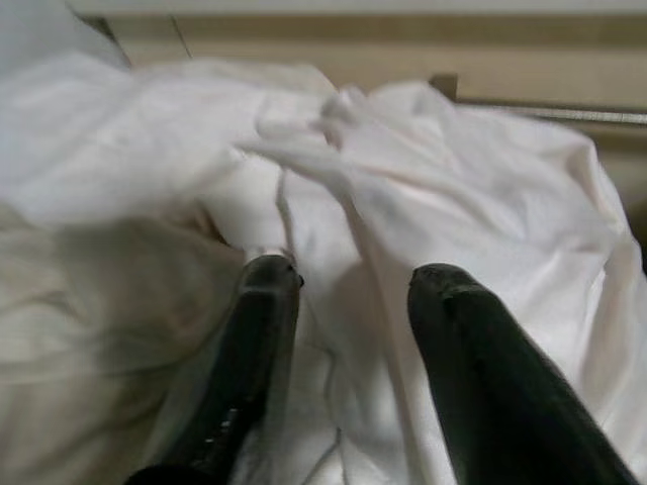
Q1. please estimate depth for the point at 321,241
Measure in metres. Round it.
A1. 0.14m.

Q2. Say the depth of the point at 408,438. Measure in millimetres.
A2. 101mm.

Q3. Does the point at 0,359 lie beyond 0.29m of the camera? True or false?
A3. False.

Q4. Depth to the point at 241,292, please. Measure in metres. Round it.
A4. 0.08m.

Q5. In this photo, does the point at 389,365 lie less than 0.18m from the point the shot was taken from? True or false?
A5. True.

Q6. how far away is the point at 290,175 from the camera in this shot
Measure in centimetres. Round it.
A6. 17cm.

